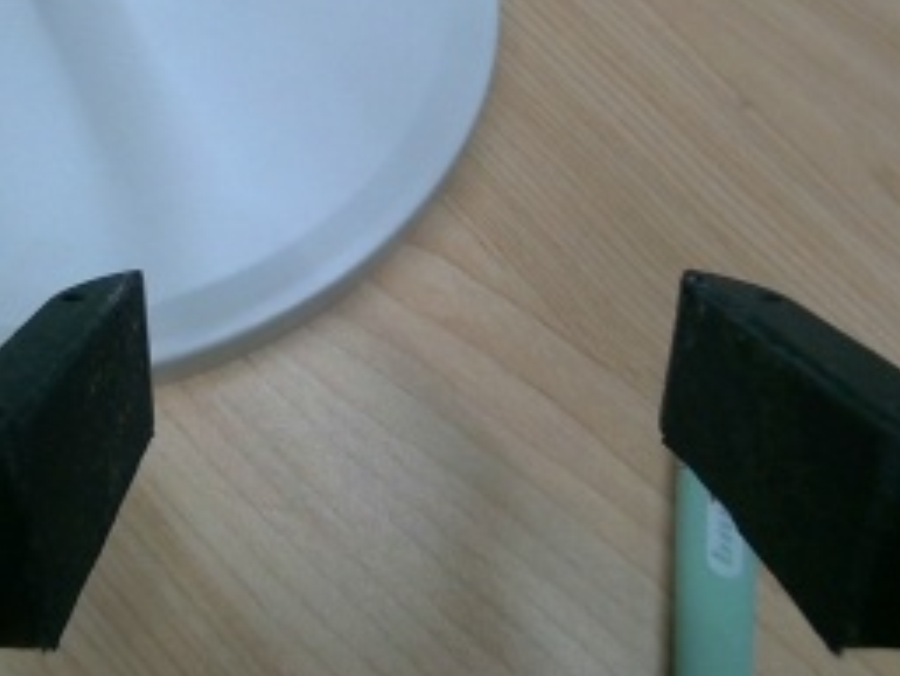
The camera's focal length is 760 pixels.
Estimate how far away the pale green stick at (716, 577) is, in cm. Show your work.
Real size ≈ 1.5 cm
Endpoints: (674, 577), (754, 577)
Apparent size = 754 - 674 = 80 px
Distance from the camera = focal length * real size / apparent size = 760 * 1.5 / 80 = 14.2 cm
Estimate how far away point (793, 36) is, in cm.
20.0
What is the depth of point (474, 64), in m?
0.17
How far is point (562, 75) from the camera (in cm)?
18.8
